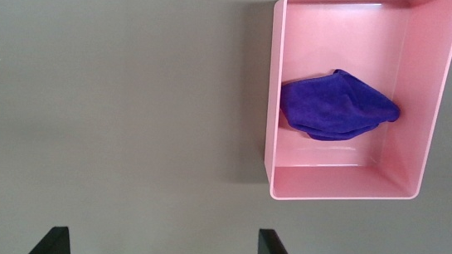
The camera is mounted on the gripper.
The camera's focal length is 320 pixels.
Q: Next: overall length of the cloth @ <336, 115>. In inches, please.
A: 6.8in.
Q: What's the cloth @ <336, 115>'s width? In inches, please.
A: 4.7in.
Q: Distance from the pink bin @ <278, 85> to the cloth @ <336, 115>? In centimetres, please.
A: 14.0cm.
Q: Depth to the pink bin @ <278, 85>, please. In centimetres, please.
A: 47.9cm.
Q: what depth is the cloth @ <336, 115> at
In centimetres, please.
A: 54.2cm.
